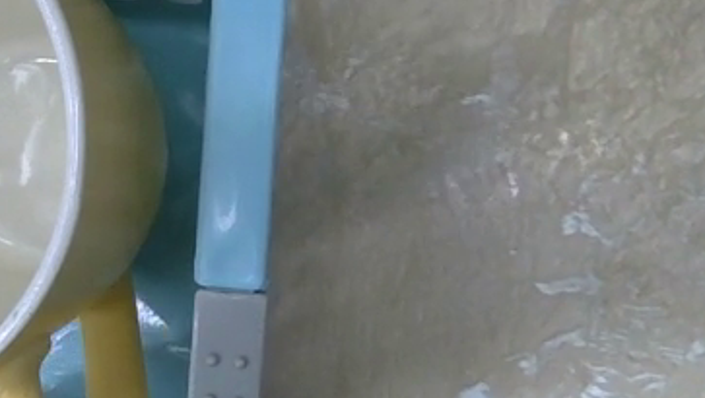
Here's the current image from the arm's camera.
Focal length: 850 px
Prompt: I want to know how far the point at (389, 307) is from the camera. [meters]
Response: 0.209 meters.

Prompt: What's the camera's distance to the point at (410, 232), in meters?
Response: 0.210 meters.

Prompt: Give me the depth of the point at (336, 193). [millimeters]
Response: 210 millimeters.

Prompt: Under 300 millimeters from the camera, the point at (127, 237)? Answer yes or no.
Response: Yes.

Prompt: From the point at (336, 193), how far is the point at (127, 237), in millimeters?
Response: 80 millimeters.

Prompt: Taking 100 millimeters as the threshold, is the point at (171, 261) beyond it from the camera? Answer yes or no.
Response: Yes.

